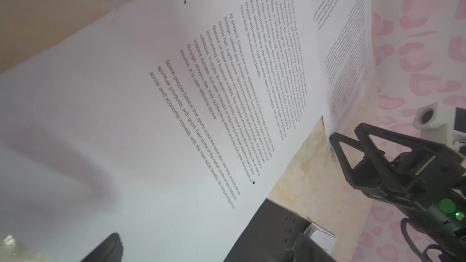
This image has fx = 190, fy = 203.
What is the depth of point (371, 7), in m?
0.352
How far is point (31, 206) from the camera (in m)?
0.093
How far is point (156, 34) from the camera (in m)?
0.115
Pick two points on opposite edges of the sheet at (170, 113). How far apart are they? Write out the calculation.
Real size ≈ 23.2 cm
Opposite edges: (63, 41), (274, 183)
Apparent size = √((274 - 63)² + (183 - 41)²) = 254 px
